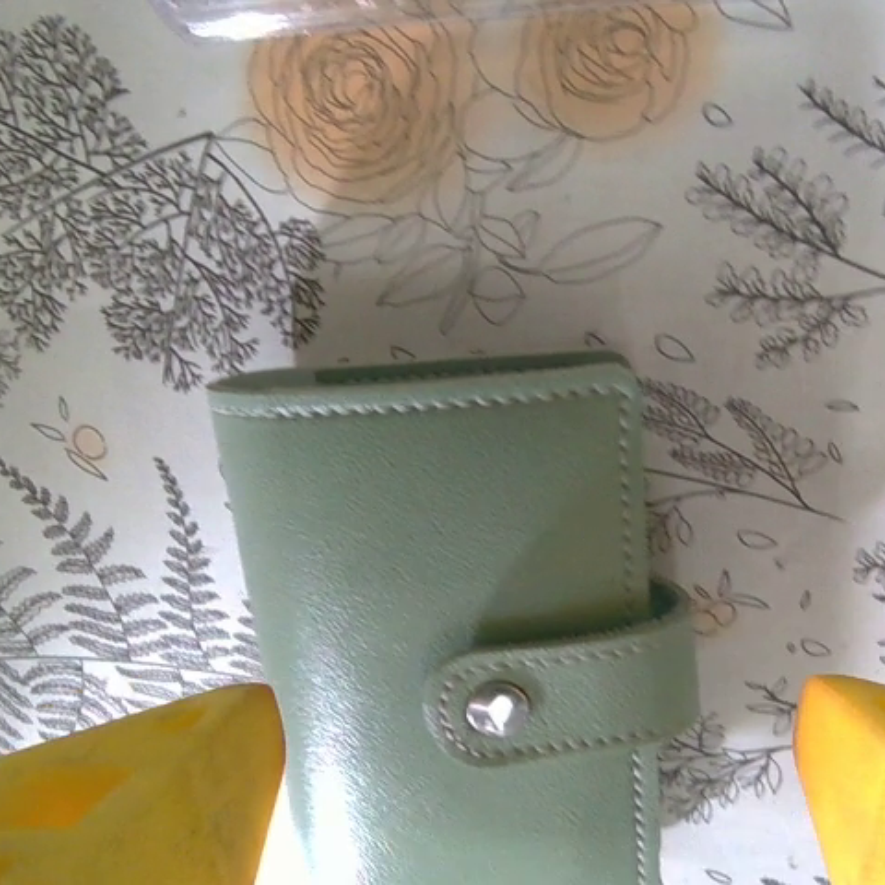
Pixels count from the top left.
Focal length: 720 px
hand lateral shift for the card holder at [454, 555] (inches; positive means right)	-0.5
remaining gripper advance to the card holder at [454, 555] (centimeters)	2.5
